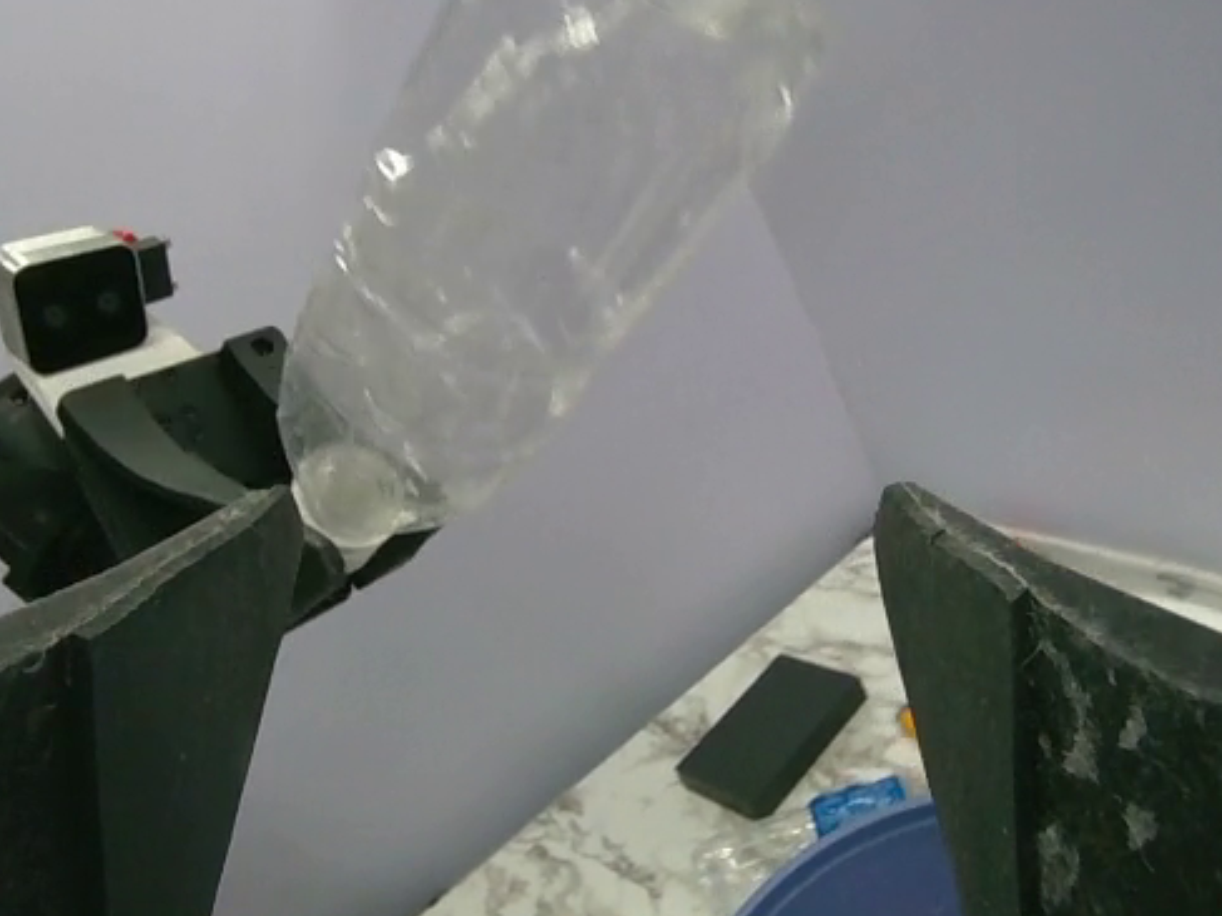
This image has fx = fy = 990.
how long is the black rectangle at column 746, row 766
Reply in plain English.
The longest side of the black rectangle at column 746, row 766 is approximately 161 mm.

